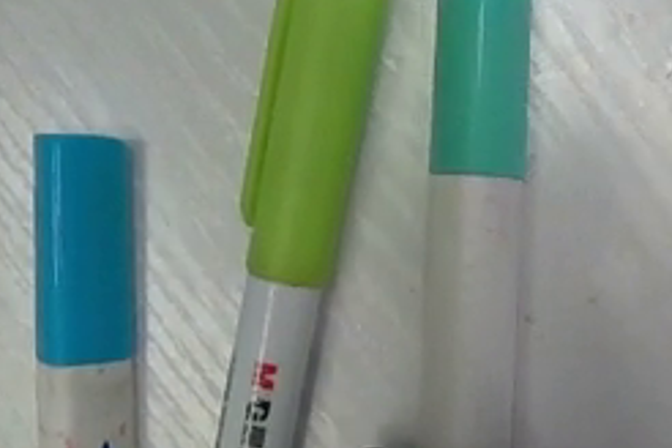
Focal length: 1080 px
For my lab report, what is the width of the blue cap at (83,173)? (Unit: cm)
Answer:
1.2
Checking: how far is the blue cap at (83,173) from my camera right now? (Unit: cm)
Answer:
13.9
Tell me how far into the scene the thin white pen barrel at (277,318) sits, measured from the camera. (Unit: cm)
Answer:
14.2
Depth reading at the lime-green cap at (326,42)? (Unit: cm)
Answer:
13.6
